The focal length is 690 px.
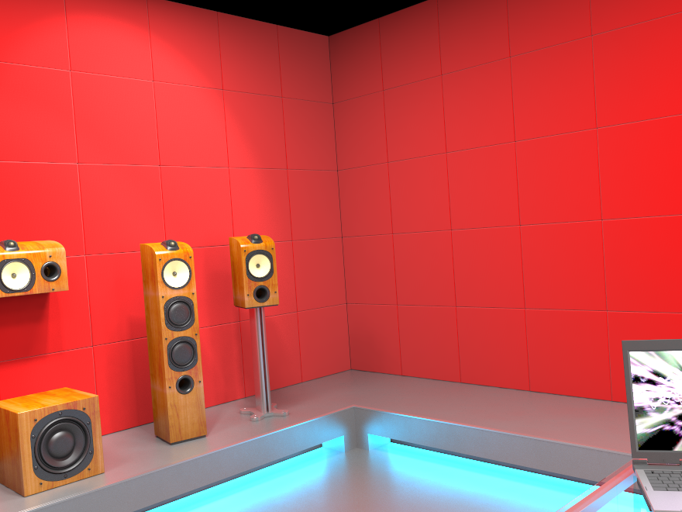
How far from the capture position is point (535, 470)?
11.4 feet

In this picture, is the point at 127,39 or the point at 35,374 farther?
the point at 127,39

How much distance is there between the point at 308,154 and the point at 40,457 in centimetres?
277

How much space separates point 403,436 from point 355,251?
5.42ft

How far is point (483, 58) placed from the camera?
421cm

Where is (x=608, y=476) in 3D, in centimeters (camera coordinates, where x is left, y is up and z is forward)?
(-59, -49, 151)

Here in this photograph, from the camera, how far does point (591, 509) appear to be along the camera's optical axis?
4.42ft

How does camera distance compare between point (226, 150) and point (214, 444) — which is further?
point (226, 150)

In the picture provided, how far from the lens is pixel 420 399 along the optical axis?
413 centimetres

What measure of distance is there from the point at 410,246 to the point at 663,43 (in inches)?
77.3

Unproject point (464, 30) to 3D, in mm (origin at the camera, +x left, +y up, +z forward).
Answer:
(-770, 1403, 4293)

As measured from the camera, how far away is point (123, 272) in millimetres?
3906

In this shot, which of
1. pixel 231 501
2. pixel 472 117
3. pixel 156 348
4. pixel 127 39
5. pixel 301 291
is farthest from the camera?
pixel 301 291

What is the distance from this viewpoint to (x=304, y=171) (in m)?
4.91

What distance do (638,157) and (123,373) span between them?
9.97ft

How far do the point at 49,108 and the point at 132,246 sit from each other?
0.86 metres

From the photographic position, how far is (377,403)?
4108 millimetres

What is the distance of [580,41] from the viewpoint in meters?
3.78

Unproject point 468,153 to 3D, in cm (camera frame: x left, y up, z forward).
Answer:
(-80, 64, 433)

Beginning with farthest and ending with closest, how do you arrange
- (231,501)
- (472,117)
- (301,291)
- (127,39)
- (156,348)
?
(301,291)
(472,117)
(127,39)
(156,348)
(231,501)

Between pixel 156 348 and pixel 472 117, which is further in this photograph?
pixel 472 117

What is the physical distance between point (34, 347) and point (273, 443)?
1.33 m

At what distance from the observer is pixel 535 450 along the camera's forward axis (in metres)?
3.24
